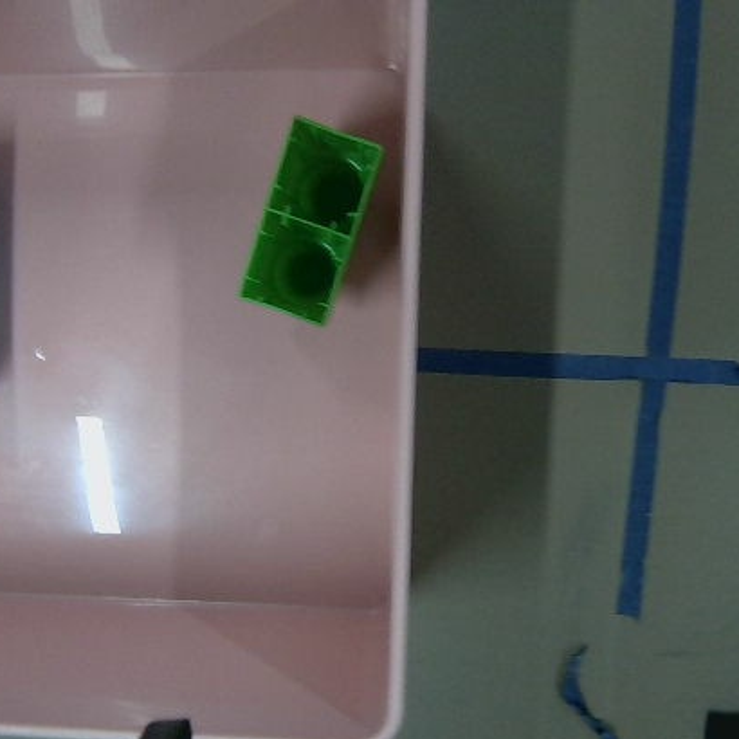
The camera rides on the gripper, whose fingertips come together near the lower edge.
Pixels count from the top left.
[request] How far across, left or right, is the green block from the jaws? I need it in inches.
[reply] left by 1.3 inches
[request] Say whether I should move up or down, in my camera's view, to point at the green block.
[reply] up
[request] Tell me how much farther the gripper must advance to line up with the green block. I need it in inches.
[reply] 6.6 inches
